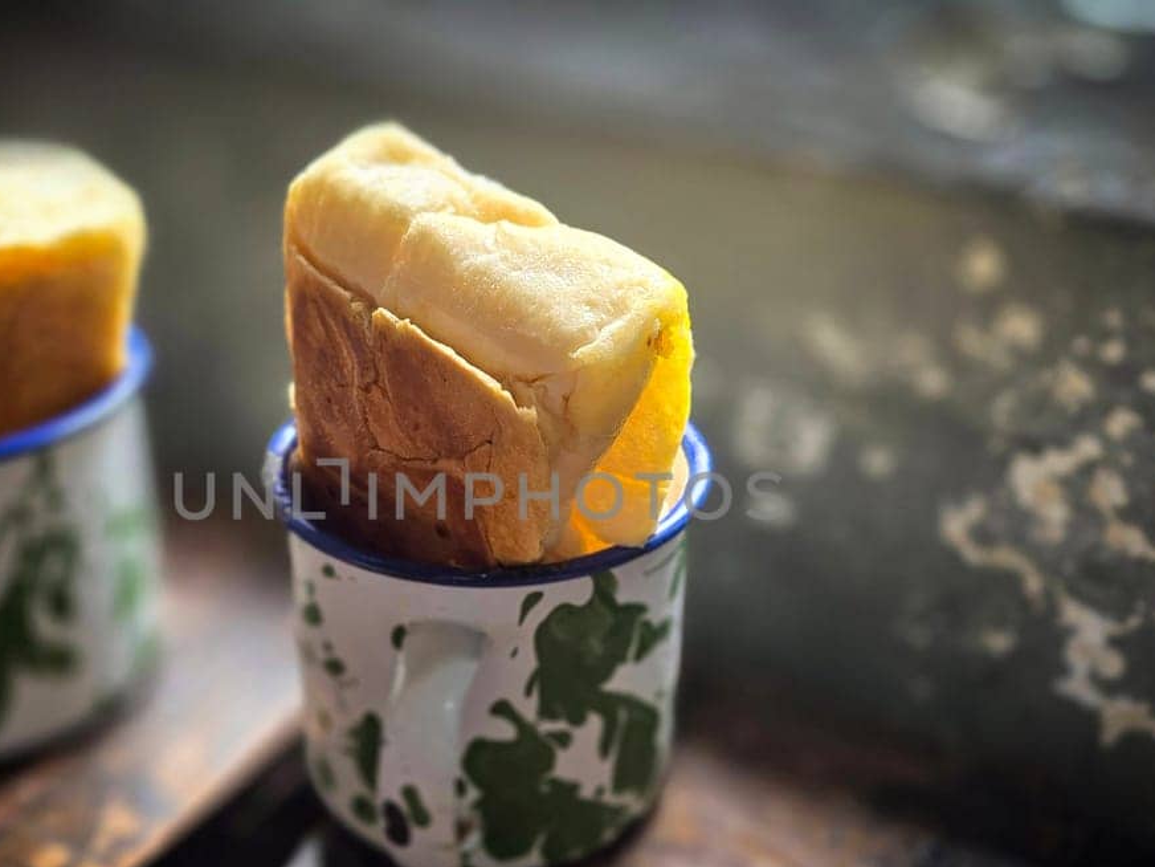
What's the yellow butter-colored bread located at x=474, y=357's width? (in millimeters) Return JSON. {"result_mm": 69}
